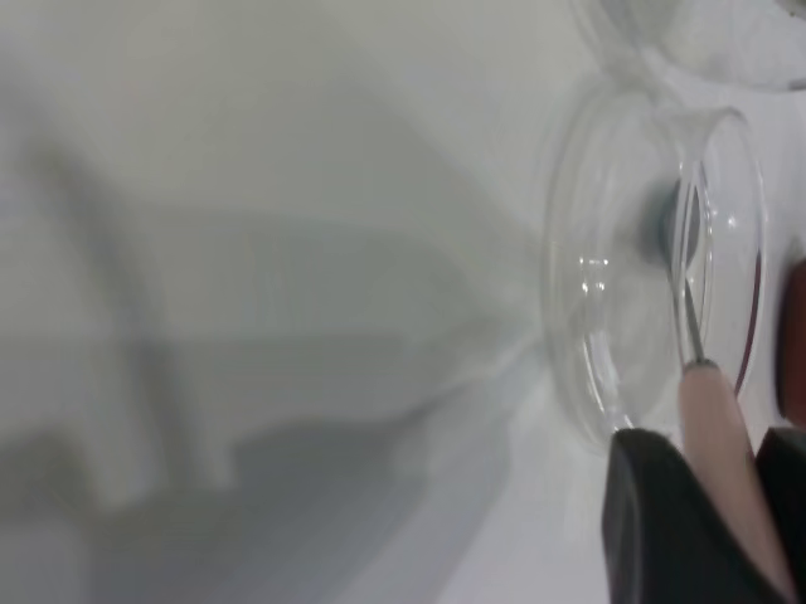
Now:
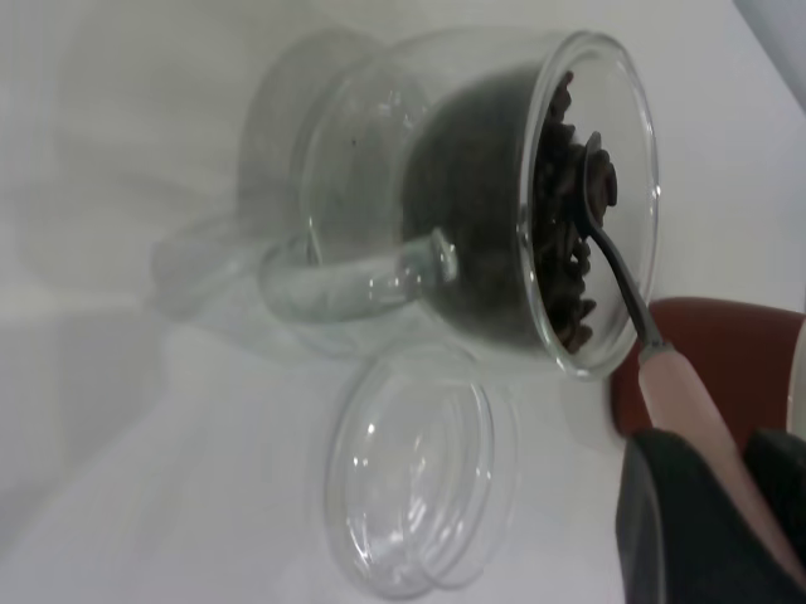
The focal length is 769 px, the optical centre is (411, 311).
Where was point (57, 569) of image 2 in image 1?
[249, 17]
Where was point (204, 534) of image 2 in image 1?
[428, 149]
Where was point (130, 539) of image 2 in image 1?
[346, 66]
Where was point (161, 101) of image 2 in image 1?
out of view
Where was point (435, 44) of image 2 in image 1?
out of view
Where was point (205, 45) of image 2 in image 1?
out of view
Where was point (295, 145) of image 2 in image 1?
out of view
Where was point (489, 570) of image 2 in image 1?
hidden
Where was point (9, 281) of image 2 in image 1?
out of view
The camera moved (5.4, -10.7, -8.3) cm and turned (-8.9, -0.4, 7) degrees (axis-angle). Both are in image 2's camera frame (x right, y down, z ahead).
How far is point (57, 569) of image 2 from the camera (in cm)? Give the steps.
In image 1: (249, 17)
Lens distortion: small
With the camera's turn undone = (249, 17) rotated by (8.9, 0.4, -7) degrees = (198, -105)
Disparity in y = -105 - 569 = -674 px
Pixels from centre = -105 - 311 = -416 px
Depth = (focal length * move down - pixels from centre * move ahead) / disparity = (769 * (-10.7) - (-416) * (-8.3)) / (-674) = (-8228.3 - 3452.8) / (-674) = -11681.1 / (-674) = 17.3 cm
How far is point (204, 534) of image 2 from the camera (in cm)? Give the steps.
In image 1: (428, 149)
Lens distortion: small
With the camera's turn undone = (428, 149) rotated by (8.9, 0.4, -7) degrees = (406, 18)
Disparity in y = 18 - 534 = -516 px
Pixels from centre = 18 - 311 = -293 px
Depth = (focal length * move down - pixels from centre * move ahead) / disparity = (769 * (-10.7) - (-293) * (-8.3)) / (-516) = (-8228.3 - 2431.9) / (-516) = -10660.2 / (-516) = 20.7 cm
